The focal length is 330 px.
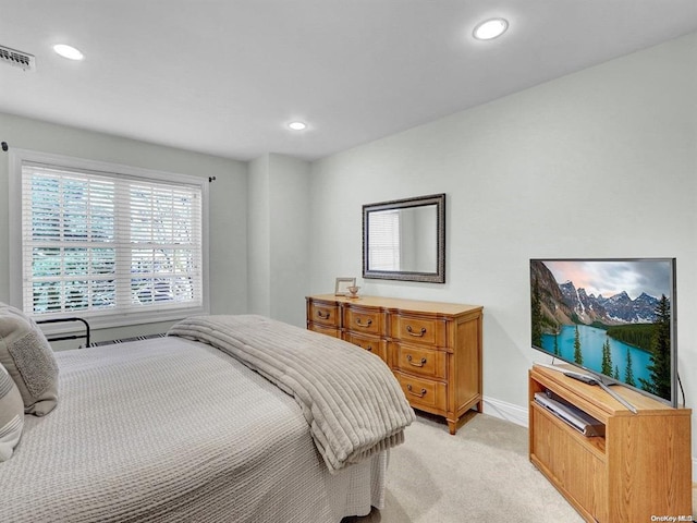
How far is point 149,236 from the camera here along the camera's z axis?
3639 millimetres

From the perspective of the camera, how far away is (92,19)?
1.72 metres

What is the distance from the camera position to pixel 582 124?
7.31ft

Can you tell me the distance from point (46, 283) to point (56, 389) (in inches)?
98.5

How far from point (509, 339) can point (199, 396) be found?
2.25 meters

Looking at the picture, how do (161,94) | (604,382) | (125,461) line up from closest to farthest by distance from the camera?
(125,461), (604,382), (161,94)

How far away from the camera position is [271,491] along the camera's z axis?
3.65ft

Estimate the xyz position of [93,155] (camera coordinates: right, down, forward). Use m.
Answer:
(-2.50, -1.04, 3.24)

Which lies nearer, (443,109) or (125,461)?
(125,461)

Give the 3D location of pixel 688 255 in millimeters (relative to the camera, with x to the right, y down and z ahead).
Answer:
(1910, -34, 1862)

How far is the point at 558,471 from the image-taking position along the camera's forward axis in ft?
5.92

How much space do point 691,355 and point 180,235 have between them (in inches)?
175

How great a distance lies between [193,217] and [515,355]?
3.66 m

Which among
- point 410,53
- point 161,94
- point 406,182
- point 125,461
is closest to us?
point 125,461

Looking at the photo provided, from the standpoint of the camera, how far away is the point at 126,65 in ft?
6.97

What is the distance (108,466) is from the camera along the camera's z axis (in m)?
0.87

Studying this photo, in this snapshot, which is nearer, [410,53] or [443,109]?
[410,53]

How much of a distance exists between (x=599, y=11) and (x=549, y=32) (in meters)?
0.22

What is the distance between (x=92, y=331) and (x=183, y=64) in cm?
267

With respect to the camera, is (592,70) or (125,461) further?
(592,70)

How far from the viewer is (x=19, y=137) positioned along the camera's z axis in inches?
113

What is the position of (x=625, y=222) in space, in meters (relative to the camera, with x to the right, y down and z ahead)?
(1.73, -0.24, 2.07)

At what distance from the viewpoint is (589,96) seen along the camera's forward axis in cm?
219
